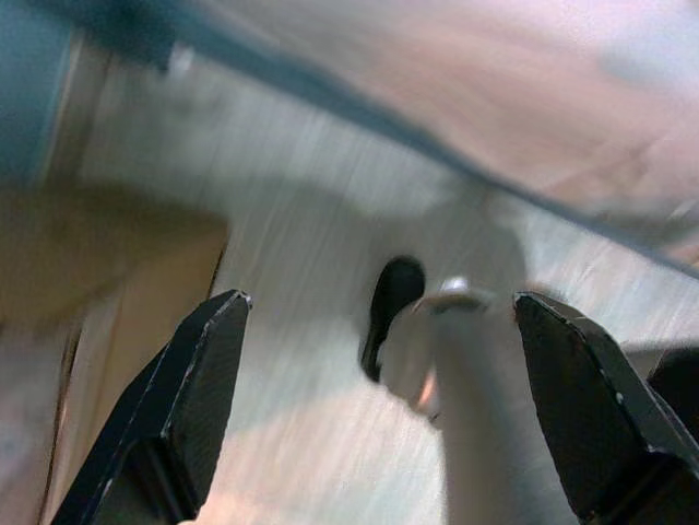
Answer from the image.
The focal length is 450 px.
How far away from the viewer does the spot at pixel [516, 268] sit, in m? 0.638 m.
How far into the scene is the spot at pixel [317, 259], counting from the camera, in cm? 63.1 cm.
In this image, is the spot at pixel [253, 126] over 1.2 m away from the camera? No.
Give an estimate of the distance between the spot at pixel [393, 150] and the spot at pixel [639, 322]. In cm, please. 44.3 cm.
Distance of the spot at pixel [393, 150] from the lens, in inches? 24.1 in.
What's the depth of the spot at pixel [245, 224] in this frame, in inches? 24.5 in.
